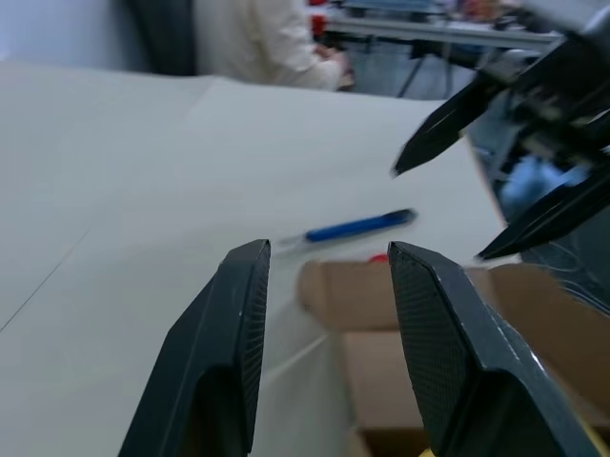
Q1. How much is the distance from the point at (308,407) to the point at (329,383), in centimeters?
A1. approx. 2 cm

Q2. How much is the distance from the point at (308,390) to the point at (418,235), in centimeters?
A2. approx. 18 cm

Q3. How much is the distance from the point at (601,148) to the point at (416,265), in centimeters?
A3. approx. 18 cm

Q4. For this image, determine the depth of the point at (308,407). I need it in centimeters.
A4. approx. 22 cm

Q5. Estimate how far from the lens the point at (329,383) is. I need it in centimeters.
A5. approx. 23 cm

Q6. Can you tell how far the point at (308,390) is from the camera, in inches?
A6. approx. 9 in

